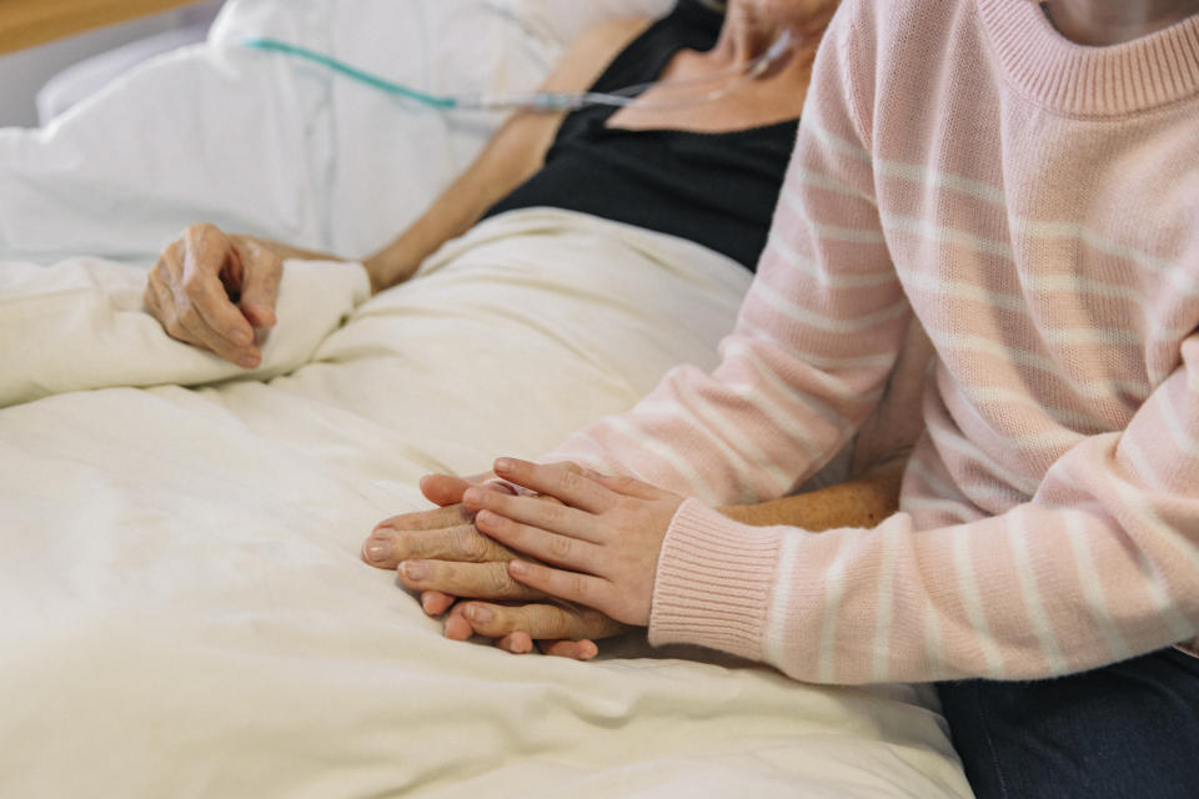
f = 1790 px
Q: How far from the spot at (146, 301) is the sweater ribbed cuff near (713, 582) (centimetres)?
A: 48.3 cm
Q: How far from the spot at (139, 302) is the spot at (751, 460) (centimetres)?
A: 44.9 cm
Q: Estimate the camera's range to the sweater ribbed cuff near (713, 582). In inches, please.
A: 41.2 in
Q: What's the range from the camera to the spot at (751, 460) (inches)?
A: 47.1 in
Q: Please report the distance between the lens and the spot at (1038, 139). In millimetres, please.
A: 1001 mm
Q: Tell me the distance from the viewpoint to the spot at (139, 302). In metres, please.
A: 1.273 m
